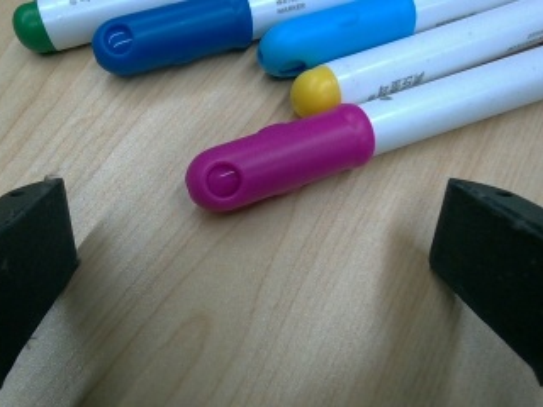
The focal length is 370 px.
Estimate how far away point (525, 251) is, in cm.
6.2
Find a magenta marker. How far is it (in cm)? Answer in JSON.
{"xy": [257, 167], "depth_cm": 8.8}
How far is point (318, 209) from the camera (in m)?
0.100
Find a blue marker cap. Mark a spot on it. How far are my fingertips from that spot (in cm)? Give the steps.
Where the fingertips would meet: pixel (258, 210), depth: about 11.2 cm
Blue marker cap: pixel (158, 38), depth: about 10.5 cm
Forward = object depth - fingertip depth = 10.5 - 11.2 = -0.7 cm
Right of the fingertips: about -2.9 cm
Down from the fingertips: about -5.0 cm
Total distance = sqrt(forward^2 + right^2 + down^2) = sqrt((-0.7)^2 + (-2.9)^2 + (-5.0)^2) = 5.8 cm
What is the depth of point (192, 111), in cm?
11.2
